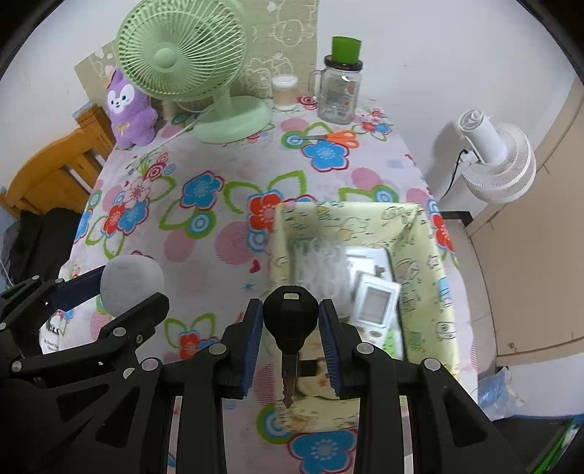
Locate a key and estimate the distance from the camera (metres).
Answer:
[291, 317], 0.118 metres

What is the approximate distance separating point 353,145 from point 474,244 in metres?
1.226

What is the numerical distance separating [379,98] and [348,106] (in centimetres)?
21.9

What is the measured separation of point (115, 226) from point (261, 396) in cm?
37.1

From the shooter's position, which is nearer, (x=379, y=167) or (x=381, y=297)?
(x=381, y=297)

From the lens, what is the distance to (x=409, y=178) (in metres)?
0.344

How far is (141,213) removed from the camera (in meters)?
0.328

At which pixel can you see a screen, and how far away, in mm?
[376,299], 208 mm

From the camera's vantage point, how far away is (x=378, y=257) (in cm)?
26.9

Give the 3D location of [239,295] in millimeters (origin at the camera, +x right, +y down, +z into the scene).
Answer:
(-63, 56, 269)

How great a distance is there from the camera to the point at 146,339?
0.311 ft

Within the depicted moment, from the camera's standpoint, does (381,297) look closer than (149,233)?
Yes

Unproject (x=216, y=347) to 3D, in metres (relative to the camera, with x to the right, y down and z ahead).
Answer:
(-0.028, 0.037, 0.076)

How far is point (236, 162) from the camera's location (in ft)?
1.193

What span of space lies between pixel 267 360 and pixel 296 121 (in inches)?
16.97

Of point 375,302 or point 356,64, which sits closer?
point 375,302

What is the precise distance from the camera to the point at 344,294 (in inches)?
8.28

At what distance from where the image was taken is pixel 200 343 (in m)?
0.244

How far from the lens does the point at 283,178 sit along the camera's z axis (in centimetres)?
34.4
